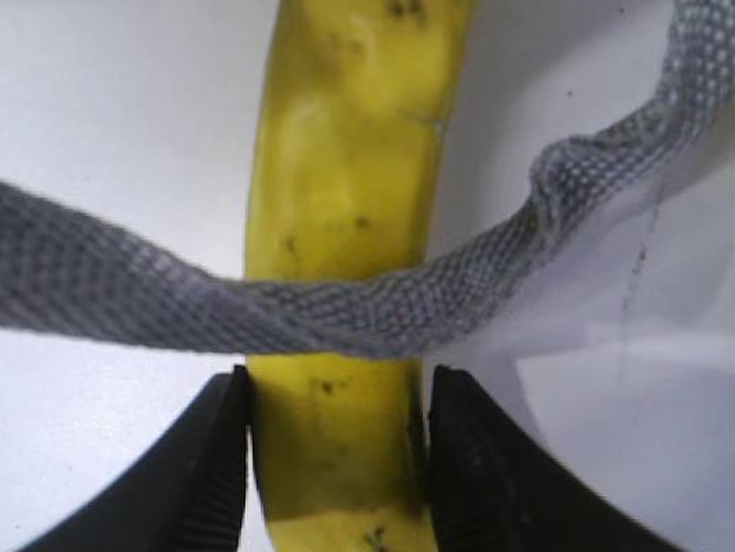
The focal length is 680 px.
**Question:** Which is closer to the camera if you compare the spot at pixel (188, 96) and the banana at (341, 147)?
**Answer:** the banana at (341, 147)

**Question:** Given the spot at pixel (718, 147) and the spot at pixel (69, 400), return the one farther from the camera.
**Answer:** the spot at pixel (69, 400)

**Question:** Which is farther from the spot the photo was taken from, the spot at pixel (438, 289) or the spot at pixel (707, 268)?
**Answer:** the spot at pixel (707, 268)

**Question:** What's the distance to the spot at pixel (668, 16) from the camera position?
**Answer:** 13.1 cm

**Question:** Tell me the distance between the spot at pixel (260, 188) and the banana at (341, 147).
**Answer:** 1.6 cm

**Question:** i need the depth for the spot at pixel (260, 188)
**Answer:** 10.7 cm

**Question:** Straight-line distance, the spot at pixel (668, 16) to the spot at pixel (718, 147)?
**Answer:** 2.7 cm

